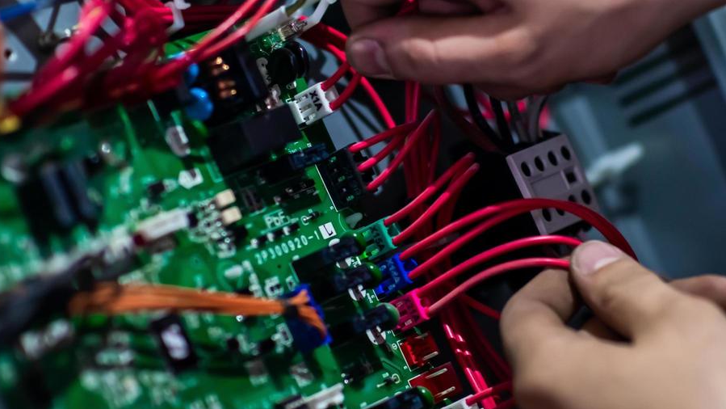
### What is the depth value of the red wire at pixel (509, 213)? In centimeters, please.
approx. 46.8 cm

